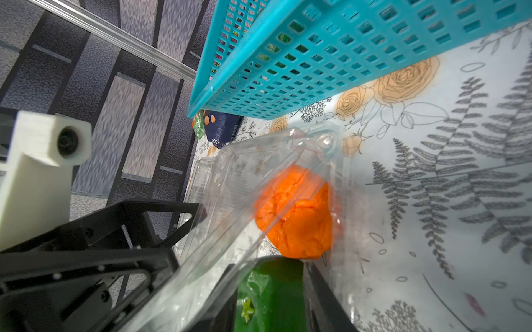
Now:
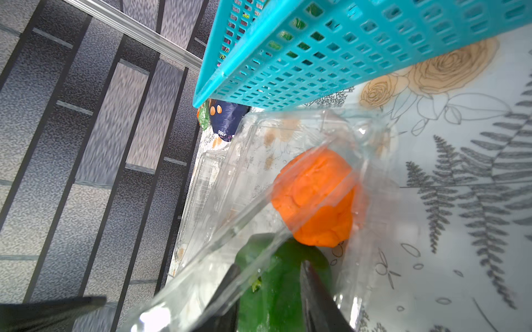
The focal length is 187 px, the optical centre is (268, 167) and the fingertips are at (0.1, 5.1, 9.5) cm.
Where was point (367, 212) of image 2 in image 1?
[341, 209]
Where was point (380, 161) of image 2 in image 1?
[351, 162]
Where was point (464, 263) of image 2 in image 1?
[416, 245]
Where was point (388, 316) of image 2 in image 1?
[360, 297]
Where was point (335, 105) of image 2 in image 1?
[316, 114]
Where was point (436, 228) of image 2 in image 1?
[396, 217]
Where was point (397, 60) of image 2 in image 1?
[361, 75]
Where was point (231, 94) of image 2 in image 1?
[222, 105]
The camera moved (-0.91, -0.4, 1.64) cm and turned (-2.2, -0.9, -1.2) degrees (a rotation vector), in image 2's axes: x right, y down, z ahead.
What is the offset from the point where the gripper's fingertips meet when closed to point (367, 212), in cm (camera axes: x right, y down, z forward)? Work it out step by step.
In image 1: (341, 209)
Lens distortion: small
Corrected for the turn = (341, 209) rotated by (2.2, 0.9, 1.2) degrees = (343, 203)
Shift in x = 343 - 367 = -24 px
Pixels from centre = 343 - 268 = 75 px
Depth = (focal length · move right - pixels from centre · move ahead) / shift = (187 · (-0.91) - 75 · 1.64) / (-24) = (-170.17 - 123) / (-24) = -293.17 / (-24) = 12.2 cm
Right of the camera = (x - centre x) · depth / focal length = (367 - 268) · 12.2 / 187 = 6.5 cm
Down from the camera = (y - centre y) · depth / focal length = (212 - 167) · 12.2 / 187 = 2.9 cm
Offset = (right, down, depth) - fingertips = (6.5, 2.9, 12.2) - (0.1, 5.1, 9.5) = (6.4, -2.2, 2.7) cm
Would closing now pinch that exact spot? no
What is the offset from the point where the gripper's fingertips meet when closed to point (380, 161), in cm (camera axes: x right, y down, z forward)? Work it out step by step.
In image 1: (351, 162)
Lens distortion: small
Corrected for the turn = (351, 162) rotated by (2.2, 0.9, 1.2) degrees = (355, 157)
Shift in x = 355 - 380 = -25 px
Pixels from centre = 355 - 268 = 87 px
Depth = (focal length · move right - pixels from centre · move ahead) / shift = (187 · (-0.91) - 87 · 1.64) / (-25) = (-170.17 - 142.68) / (-25) = -312.85 / (-25) = 12.5 cm
Right of the camera = (x - centre x) · depth / focal length = (380 - 268) · 12.5 / 187 = 7.5 cm
Down from the camera = (y - centre y) · depth / focal length = (161 - 167) · 12.5 / 187 = -0.4 cm
Offset = (right, down, depth) - fingertips = (7.5, -0.4, 12.5) - (0.1, 5.1, 9.5) = (7.4, -5.5, 3.0) cm
Would closing now pinch that exact spot? no
